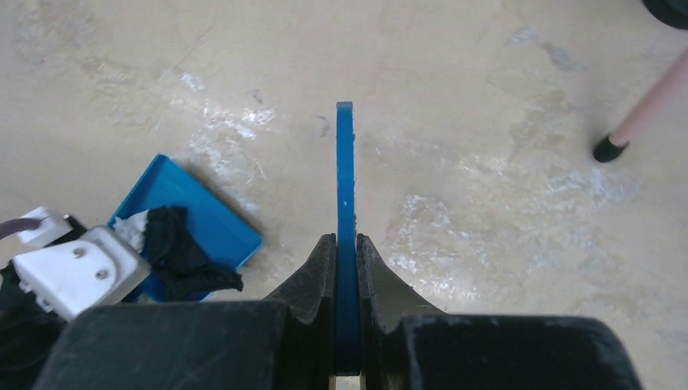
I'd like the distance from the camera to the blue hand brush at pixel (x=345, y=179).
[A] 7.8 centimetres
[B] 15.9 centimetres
[B]
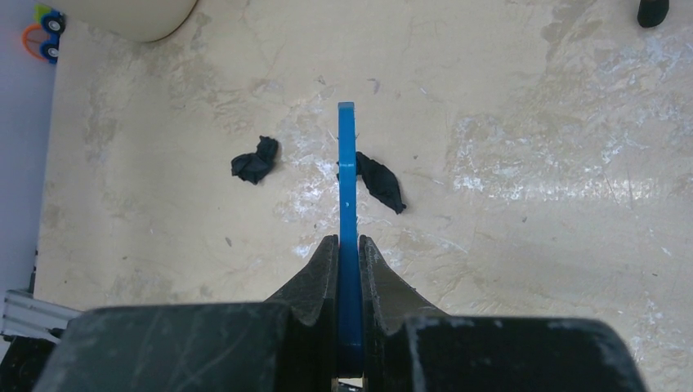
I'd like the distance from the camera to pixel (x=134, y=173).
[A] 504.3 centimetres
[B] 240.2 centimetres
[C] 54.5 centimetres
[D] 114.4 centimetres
[C]
